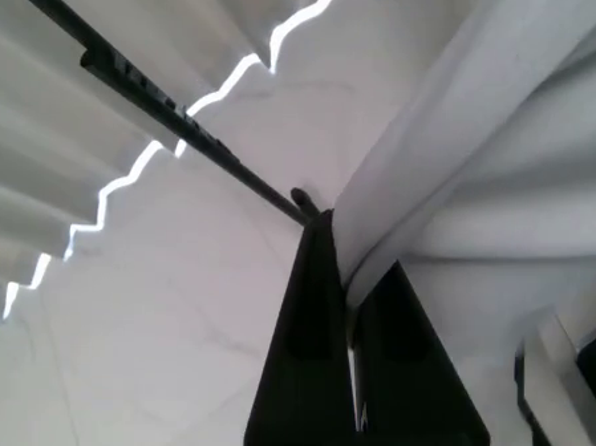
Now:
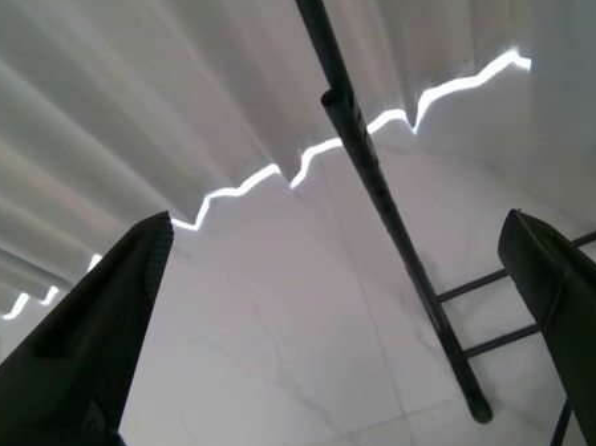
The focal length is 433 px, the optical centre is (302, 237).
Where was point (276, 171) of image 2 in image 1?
[159, 147]
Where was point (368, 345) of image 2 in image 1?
[279, 279]
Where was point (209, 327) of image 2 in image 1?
[137, 312]
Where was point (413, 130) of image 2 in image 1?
[271, 71]
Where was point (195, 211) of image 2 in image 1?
[94, 212]
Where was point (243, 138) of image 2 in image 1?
[112, 124]
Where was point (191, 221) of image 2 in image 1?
[93, 222]
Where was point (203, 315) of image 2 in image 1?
[129, 303]
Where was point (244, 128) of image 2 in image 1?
[107, 113]
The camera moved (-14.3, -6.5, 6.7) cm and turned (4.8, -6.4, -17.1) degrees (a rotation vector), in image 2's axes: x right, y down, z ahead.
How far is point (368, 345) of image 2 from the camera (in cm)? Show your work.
In image 1: (279, 279)
Lens distortion: small
Corrected for the turn = (279, 279) rotated by (-4.8, 6.4, 17.1) degrees = (310, 314)
Disparity in x = 310 − 368 = -58 px
Pixels from centre = 310 − 302 = 8 px
Depth = (focal length × move right − pixels from centre × move ahead) ÷ disparity = (433 × (-14.3) − 8 × 6.7) ÷ (-58) = (-6191.9 − 53.6) ÷ (-58) = -6245.5 ÷ (-58) = 107.7 cm
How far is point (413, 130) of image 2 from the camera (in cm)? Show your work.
In image 1: (271, 71)
Lens distortion: small
Corrected for the turn = (271, 71) rotated by (-4.8, 6.4, 17.1) degrees = (363, 116)
Disparity in x = 363 − 413 = -50 px
Pixels from centre = 363 − 302 = 61 px
Depth = (focal length × move right − pixels from centre × move ahead) ÷ disparity = (433 × (-14.3) − 61 × 6.7) ÷ (-50) = (-6191.9 − 408.7) ÷ (-50) = -6600.6 ÷ (-50) = 132.0 cm
